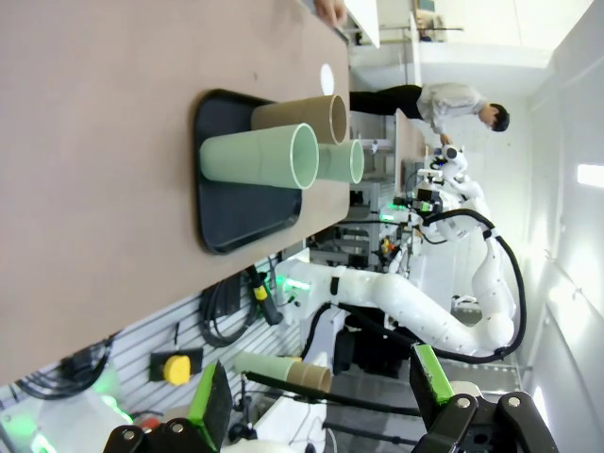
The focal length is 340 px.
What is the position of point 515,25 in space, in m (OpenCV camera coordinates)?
(2.803, -2.709, 3.276)

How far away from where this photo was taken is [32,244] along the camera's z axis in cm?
26.6

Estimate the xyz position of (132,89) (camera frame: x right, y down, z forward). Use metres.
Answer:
(-0.207, -0.175, 0.360)

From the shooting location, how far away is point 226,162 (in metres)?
0.458

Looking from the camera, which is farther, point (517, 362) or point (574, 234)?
point (517, 362)

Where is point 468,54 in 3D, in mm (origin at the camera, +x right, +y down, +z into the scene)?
(1891, -2024, 3212)

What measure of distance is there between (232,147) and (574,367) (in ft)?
11.015

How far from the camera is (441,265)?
249.8 centimetres

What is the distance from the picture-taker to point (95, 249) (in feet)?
1.117

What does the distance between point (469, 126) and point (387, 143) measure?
130.06 inches

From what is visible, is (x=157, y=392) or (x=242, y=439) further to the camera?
(x=242, y=439)

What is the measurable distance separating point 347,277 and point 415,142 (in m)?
2.134

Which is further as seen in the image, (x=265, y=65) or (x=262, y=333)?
(x=262, y=333)

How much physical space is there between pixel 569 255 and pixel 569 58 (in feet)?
6.793

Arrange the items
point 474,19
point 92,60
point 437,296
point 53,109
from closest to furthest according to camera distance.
point 53,109
point 92,60
point 437,296
point 474,19

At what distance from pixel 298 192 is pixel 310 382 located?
0.456 meters

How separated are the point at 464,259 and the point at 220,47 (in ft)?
16.239

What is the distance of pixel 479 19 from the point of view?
3.484 meters

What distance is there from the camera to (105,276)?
0.354 m

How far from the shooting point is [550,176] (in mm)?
3536

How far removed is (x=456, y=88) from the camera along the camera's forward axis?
2.106m

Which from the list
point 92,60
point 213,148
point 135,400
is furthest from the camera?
point 135,400

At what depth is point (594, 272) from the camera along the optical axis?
2188 mm
